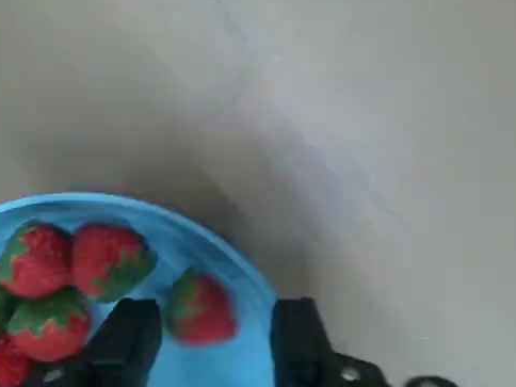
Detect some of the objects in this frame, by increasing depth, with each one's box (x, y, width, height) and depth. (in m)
1. red strawberry: [72, 224, 85, 79]; 0.165 m
2. red strawberry: [7, 288, 84, 73]; 0.168 m
3. red strawberry: [164, 269, 73, 76]; 0.181 m

